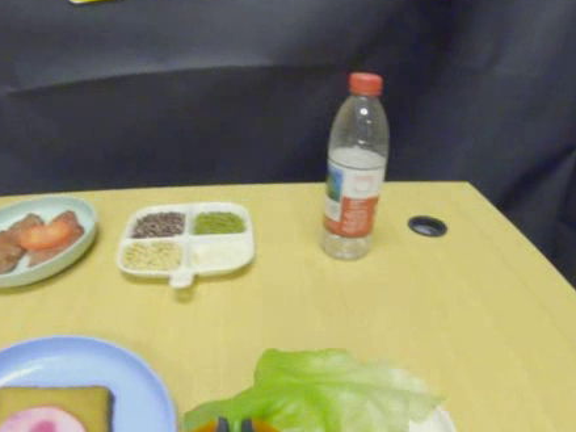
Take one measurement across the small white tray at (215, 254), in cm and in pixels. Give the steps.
Actual size ~ 16.8 cm
Opposite edges: (118, 245), (253, 245)
Size in the image = 253 - 118 = 135 px
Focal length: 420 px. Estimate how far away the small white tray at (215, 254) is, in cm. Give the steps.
Distance from the camera = focal length * actual size / size in the image = 420 * 16.8 / 135 = 52.3 cm
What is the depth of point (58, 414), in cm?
26.5
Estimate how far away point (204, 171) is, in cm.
79.8
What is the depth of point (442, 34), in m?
0.652
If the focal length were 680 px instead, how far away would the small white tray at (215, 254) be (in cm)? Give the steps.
Distance from the camera = focal length * actual size / size in the image = 680 * 16.8 / 135 = 84.6 cm
